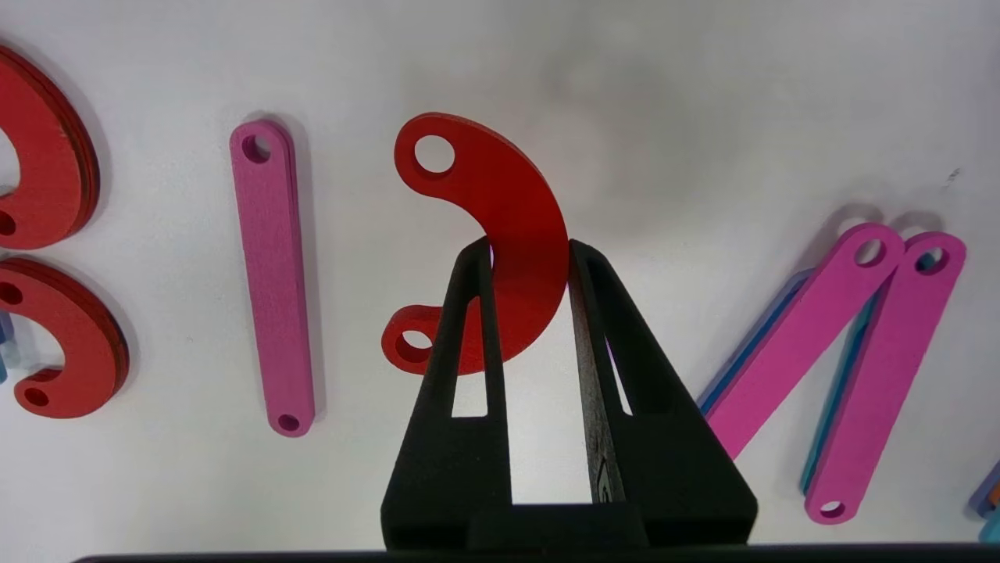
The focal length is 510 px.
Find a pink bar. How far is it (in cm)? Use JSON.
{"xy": [262, 170], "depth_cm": 16.3}
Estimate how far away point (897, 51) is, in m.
0.145
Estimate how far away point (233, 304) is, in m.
0.193
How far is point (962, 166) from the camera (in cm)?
15.7
